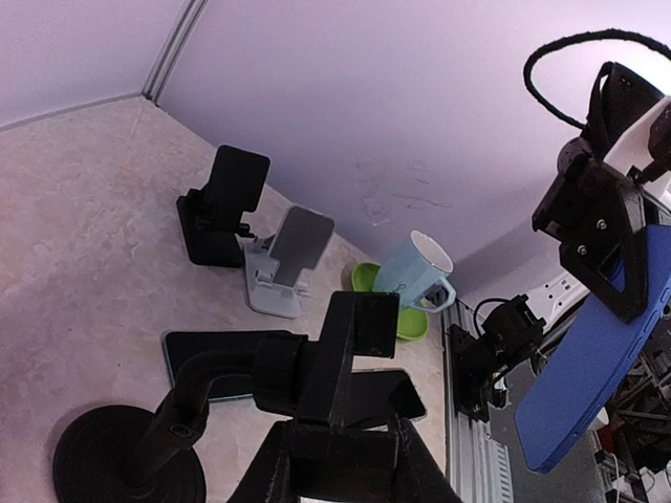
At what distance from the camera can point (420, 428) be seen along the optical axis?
0.413 metres

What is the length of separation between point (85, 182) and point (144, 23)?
1.104 ft

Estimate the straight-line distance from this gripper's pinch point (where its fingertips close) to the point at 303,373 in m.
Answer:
0.021

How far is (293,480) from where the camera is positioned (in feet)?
0.222

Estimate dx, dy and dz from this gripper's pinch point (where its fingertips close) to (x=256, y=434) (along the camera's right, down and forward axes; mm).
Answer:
(-71, 108, 198)

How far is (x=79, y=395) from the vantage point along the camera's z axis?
0.717 ft

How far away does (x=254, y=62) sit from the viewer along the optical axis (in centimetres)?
61.5

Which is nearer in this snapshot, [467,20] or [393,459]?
[393,459]

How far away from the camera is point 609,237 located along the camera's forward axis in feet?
0.567

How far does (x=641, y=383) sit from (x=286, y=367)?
4.117 metres

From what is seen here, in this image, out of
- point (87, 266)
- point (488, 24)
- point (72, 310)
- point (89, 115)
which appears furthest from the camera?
point (488, 24)

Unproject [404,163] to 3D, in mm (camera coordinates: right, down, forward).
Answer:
(123, -161, 656)

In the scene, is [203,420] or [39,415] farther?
[39,415]

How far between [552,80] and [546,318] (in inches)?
16.06

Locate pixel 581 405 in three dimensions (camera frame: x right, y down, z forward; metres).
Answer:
(0.121, 0.075, 0.144)

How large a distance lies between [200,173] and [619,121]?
1.753ft

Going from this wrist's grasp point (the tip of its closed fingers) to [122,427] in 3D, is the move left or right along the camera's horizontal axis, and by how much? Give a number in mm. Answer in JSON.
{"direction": "left", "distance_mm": 154}

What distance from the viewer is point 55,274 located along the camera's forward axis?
0.892 ft

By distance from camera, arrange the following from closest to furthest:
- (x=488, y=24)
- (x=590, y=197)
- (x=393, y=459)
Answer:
1. (x=393, y=459)
2. (x=590, y=197)
3. (x=488, y=24)

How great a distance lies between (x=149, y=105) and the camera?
59.1cm

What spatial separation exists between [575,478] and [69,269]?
2.768ft

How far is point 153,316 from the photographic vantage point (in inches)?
12.42

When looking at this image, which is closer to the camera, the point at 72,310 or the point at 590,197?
the point at 590,197

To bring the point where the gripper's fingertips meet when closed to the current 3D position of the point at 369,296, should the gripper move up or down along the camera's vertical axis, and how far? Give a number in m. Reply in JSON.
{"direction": "up", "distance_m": 0.036}

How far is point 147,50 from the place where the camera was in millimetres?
561

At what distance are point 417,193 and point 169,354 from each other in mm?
525

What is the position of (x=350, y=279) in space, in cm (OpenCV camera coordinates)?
(2.2, 4.2, 57.0)
